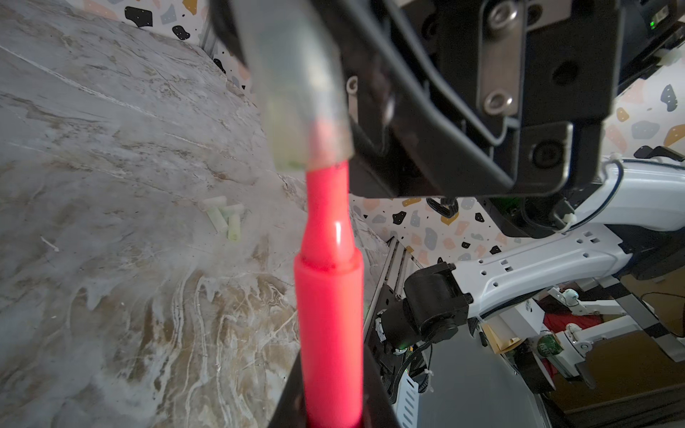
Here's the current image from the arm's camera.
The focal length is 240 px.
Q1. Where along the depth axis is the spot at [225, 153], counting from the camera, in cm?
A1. That's 43.8 cm.

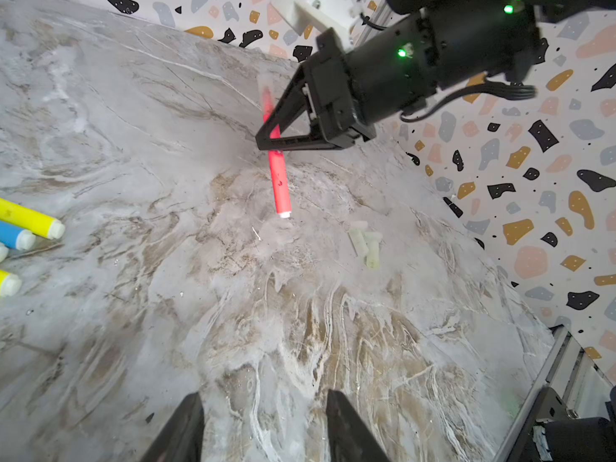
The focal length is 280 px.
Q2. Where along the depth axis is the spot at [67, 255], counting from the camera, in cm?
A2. That's 19.8 cm.

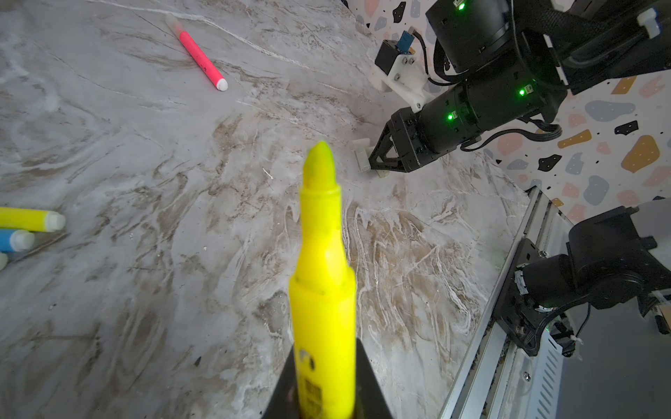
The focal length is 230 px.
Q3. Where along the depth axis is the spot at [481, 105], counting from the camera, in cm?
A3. That's 22.4 cm.

